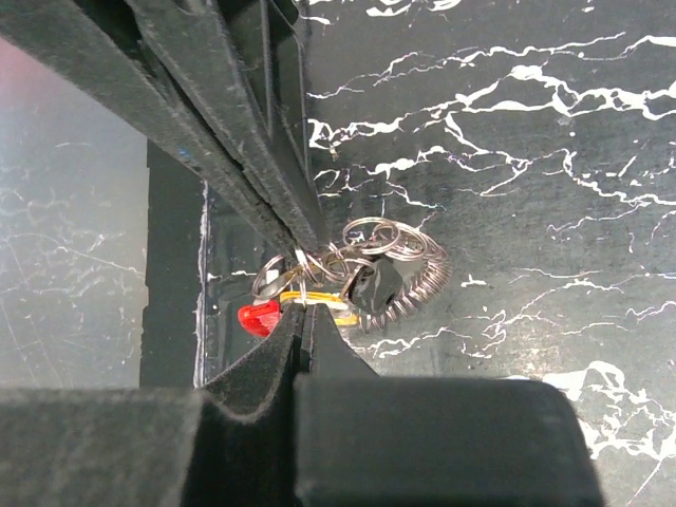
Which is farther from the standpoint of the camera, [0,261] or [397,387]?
[0,261]

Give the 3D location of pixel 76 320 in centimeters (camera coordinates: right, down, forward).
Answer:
(-22.4, 5.8, 38.6)

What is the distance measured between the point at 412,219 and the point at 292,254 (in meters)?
0.20

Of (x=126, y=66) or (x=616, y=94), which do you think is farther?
(x=616, y=94)

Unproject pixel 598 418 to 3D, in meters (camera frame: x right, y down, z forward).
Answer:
(0.159, 0.101, 0.279)

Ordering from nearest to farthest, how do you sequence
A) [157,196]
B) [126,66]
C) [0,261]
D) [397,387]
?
[397,387] < [126,66] < [157,196] < [0,261]

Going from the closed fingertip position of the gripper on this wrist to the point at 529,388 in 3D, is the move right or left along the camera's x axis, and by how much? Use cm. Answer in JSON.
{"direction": "right", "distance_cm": 2.5}

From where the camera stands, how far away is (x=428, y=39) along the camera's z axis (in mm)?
362

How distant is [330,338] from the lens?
0.11 m

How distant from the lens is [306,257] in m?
0.14

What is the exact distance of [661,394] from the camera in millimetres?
274

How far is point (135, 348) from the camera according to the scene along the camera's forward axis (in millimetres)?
366

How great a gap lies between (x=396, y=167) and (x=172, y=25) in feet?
0.83

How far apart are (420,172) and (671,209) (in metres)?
0.16

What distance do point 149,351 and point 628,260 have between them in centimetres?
35.2

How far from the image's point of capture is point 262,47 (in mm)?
137

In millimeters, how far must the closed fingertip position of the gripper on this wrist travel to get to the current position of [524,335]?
203

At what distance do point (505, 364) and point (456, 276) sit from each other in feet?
0.22

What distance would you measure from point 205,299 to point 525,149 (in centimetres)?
26.4

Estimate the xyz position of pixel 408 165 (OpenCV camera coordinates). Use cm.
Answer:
(5.2, -6.6, 34.3)

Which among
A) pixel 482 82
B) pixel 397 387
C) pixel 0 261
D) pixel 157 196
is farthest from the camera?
pixel 0 261

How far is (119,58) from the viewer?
4.25 inches

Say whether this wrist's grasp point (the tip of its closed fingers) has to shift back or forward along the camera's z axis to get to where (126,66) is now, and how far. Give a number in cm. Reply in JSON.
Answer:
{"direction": "back", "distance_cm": 4.0}

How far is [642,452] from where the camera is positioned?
270 mm

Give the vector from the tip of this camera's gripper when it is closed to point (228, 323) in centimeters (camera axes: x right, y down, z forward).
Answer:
(-7.4, 3.5, 20.4)

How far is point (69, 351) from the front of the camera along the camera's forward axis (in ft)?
1.25

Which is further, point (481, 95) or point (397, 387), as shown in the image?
point (481, 95)
